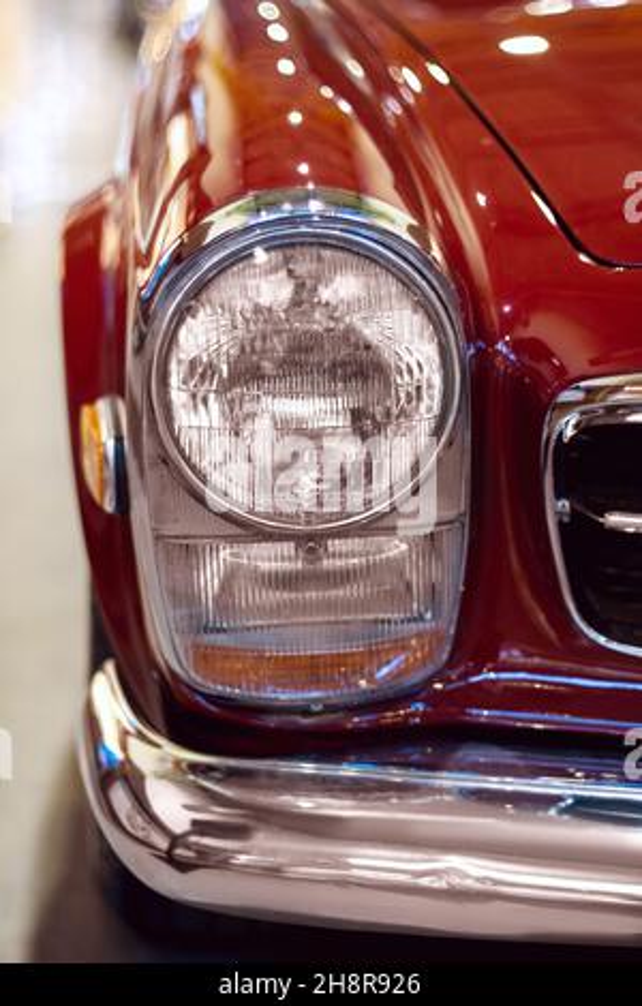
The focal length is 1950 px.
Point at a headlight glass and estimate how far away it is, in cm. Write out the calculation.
Location: (304, 467)
Edges: (296, 707), (309, 219)
Size in the image = √((309 - 296)² + (707 - 219)²) = 488 px
Physical size ≈ 30.2 cm
Depth = focal length × physical size / size in the image = 1950 × 30.2 / 488 = 120.7 cm
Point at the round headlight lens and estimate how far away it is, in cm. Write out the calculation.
Location: (307, 386)
Edges: (167, 433), (450, 334)
Size in the image = √((450 - 167)² + (433 - 334)²) = 300 px
Physical size ≈ 18.4 cm
Depth = focal length × physical size / size in the image = 1950 × 18.4 / 300 = 119.6 cm
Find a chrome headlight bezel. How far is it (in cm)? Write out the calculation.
Location: (187, 486)
Edges: (225, 700), (307, 191)
Size in the image = √((307 - 225)² + (700 - 191)²) = 516 px
Physical size ≈ 31.6 cm
Depth = focal length × physical size / size in the image = 1950 × 31.6 / 516 = 119.4 cm
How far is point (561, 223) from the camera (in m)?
1.229
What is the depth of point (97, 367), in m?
1.401
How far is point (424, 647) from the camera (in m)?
1.238
